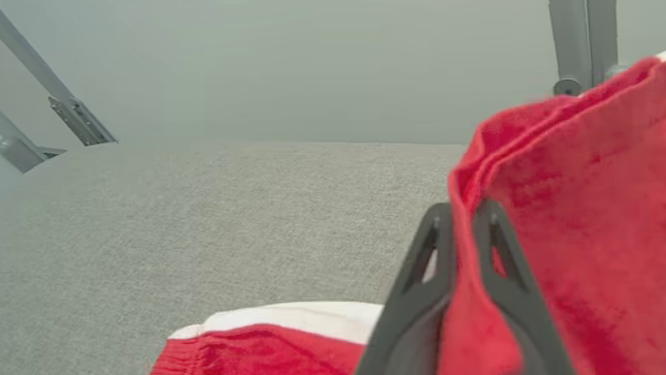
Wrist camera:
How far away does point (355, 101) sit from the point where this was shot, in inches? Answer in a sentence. The distance from the camera to point (355, 101) is 30.5 in.
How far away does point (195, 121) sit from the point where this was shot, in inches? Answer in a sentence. The distance from the camera to point (195, 121) is 40.1 in.
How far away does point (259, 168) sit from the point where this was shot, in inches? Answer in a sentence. The distance from the camera to point (259, 168) is 17.3 in.
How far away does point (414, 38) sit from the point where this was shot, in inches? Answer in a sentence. The distance from the camera to point (414, 38) is 25.2 in.
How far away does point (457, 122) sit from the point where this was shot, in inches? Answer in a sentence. The distance from the camera to point (457, 122) is 27.8 in.
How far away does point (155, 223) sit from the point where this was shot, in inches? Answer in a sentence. The distance from the camera to point (155, 223) is 16.6 in.
